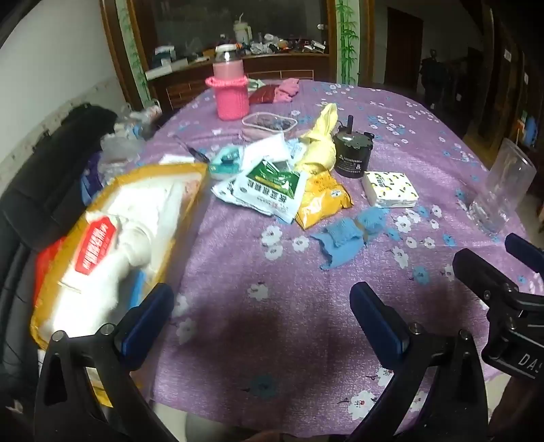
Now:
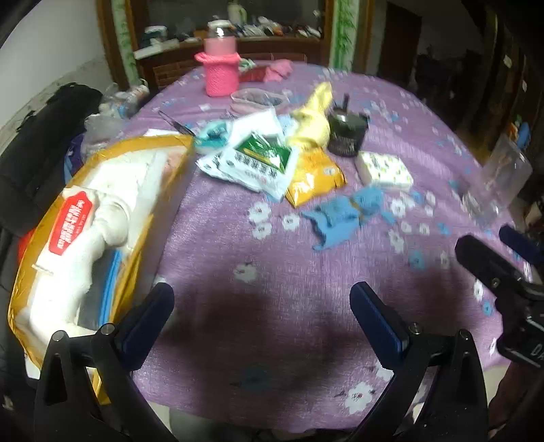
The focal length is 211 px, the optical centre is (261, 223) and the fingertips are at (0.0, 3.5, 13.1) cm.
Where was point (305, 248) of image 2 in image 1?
[313, 268]
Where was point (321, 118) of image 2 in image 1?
[328, 142]
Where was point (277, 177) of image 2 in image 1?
[287, 202]
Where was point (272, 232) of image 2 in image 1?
[283, 254]
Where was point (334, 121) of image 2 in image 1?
[340, 143]
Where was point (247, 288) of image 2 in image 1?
[259, 305]
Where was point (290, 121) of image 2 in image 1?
[298, 145]
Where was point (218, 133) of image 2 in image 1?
[231, 159]
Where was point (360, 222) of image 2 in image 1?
[365, 241]
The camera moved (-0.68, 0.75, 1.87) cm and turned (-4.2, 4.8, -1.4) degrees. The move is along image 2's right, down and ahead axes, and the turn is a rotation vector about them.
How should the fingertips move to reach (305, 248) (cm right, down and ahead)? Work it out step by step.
In image 1: (313, 268)
Lens distortion: too large to triangulate
Estimated depth ~ 19.4 cm
Right of the camera = (x - centre x) * depth / focal length = (305 - 261) * 19.4 / 211 = 4.0 cm
Down from the camera = (y - centre y) * depth / focal length = (248 - 223) * 19.4 / 211 = 2.3 cm
From the fingertips = (right, down, depth) - fingertips = (4.0, 2.3, 19.4) - (0.0, 3.5, 13.1) = (4.0, -1.2, 6.3) cm
Is that point where the fingertips would close? no
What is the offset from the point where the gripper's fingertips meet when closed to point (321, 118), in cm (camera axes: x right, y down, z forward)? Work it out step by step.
In image 1: (328, 142)
Lens distortion: too large to triangulate
Estimated depth ~ 24.3 cm
Right of the camera ~ 7.8 cm
Down from the camera ~ -13.6 cm
From the fingertips = (right, down, depth) - fingertips = (7.8, -13.6, 24.3) - (0.0, 3.5, 13.1) = (7.8, -17.1, 11.2) cm
Is that point where the fingertips would close? no
